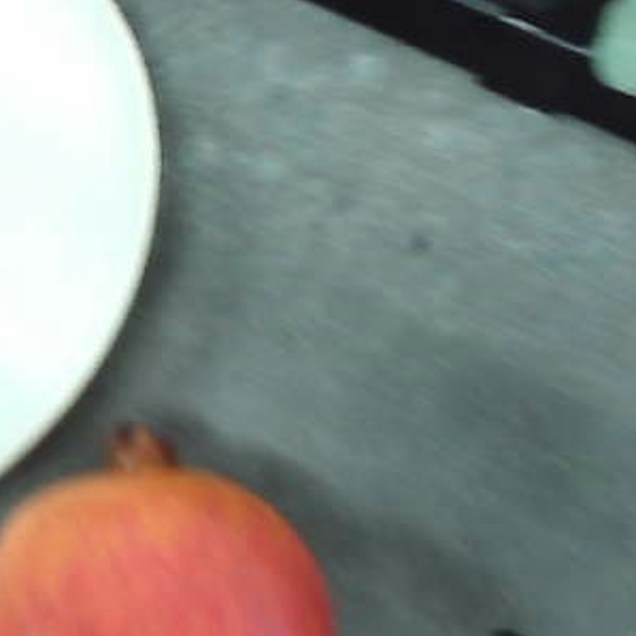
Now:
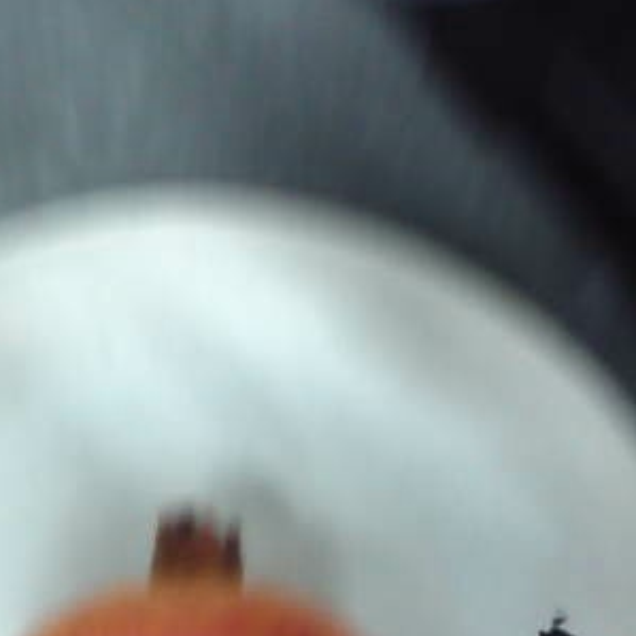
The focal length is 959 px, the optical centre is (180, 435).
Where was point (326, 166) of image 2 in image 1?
out of view
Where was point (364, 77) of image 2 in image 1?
out of view
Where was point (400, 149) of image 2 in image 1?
out of view
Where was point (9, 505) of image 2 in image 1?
out of view
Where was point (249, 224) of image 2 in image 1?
out of view
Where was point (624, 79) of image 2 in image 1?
out of view
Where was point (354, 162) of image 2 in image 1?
out of view
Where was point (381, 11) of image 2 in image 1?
out of view
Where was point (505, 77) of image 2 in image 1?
out of view
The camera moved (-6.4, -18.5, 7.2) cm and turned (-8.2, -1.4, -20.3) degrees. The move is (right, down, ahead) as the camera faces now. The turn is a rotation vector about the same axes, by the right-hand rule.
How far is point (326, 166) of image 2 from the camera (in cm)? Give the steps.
In image 1: out of view, so can't triangulate
Depth by eye ≈ 20.2 cm
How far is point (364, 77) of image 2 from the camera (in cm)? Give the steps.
In image 1: out of view, so can't triangulate
Depth by eye ≈ 20.3 cm
